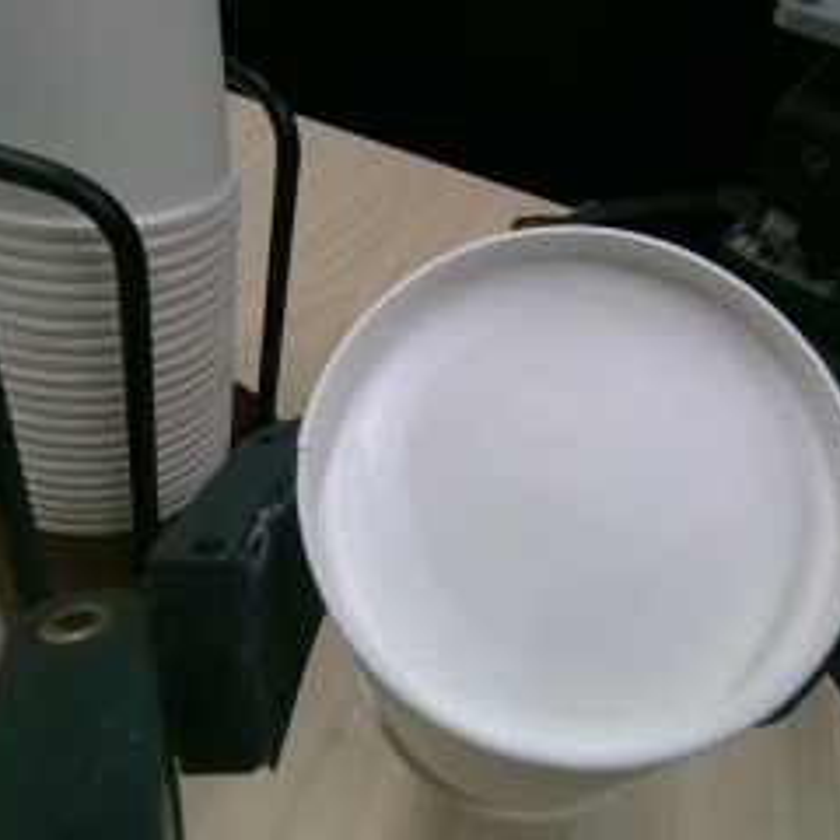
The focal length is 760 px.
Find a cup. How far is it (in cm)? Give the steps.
Pixel: (586, 498)
Edge pixels: (456, 254), (704, 748)
Size in the image = √((704 − 456)² + (748 − 254)²) = 553 px
Actual size ≈ 5.3 cm
Depth = focal length × actual size / size in the image = 760 × 5.3 / 553 = 7.3 cm
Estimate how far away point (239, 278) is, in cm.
35.6
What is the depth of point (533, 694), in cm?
7.2
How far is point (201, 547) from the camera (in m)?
0.073
